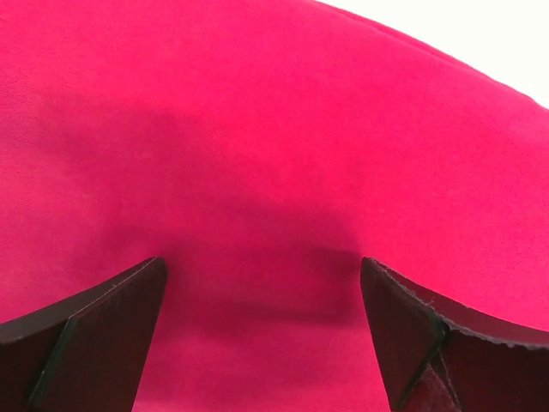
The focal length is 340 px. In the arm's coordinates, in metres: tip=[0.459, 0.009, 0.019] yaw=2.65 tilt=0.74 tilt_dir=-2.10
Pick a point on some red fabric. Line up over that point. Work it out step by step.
Red fabric: pixel (262, 145)
Going straight down, the gripper lands at: (261, 262)
Offset right in the picture ≈ 0.000 m
Offset up in the picture ≈ 0.051 m
Picture right, in the arm's axes = (cos(yaw), sin(yaw)) = (cos(2.65), sin(2.65)) = (-0.882, 0.472)
Picture up, in the arm's axes = (-sin(yaw), cos(yaw)) = (-0.472, -0.882)
Move = offset right * picture right + offset up * picture up = 0.000 * (-0.882, 0.472) + 0.051 * (-0.472, -0.882) = (-0.024, -0.045) m
New position = tip + move = (0.459, 0.009) + (-0.024, -0.045) = (0.435, -0.036) m
Distance to move = sqrt((-0.024)^2 + (-0.045)^2) = 0.051 m
Lined up already (within 0.02 m)? 0.051 >= 0.02, so no
